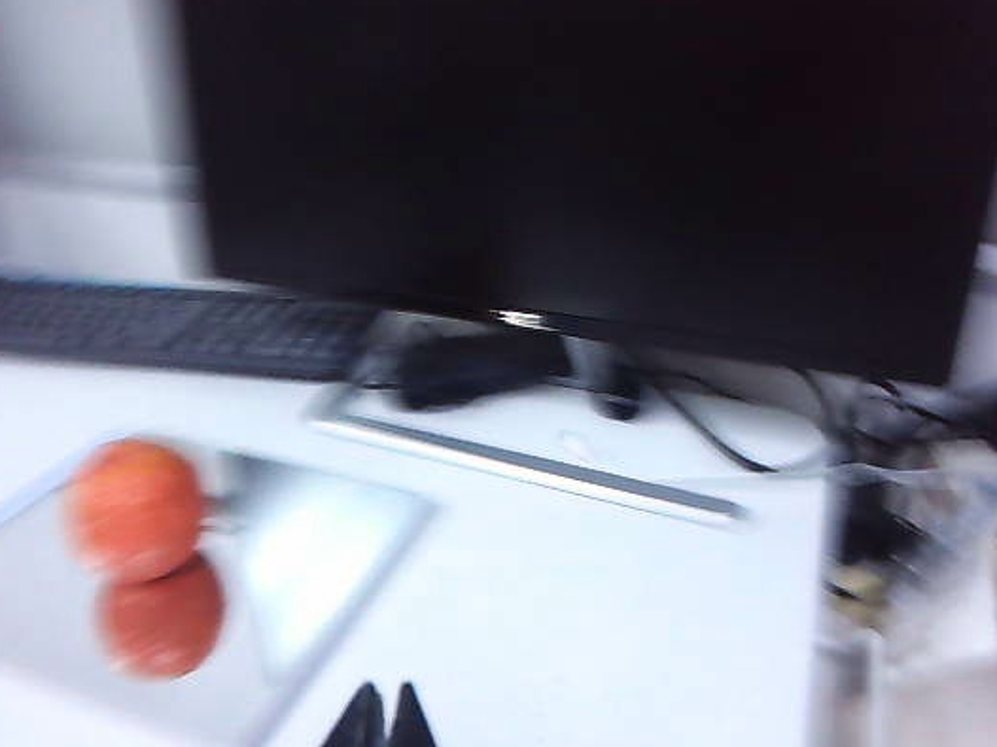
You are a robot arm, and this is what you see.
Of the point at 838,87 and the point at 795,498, the point at 795,498 is lower.
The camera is 322 millimetres above the table.
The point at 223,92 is 225 millimetres above the table.
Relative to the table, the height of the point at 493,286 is 109 millimetres.
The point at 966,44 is 265 millimetres above the table.
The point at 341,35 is 264 millimetres above the table.
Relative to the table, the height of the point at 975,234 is 175 millimetres.
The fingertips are 245 millimetres off the table.
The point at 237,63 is 244 millimetres above the table.
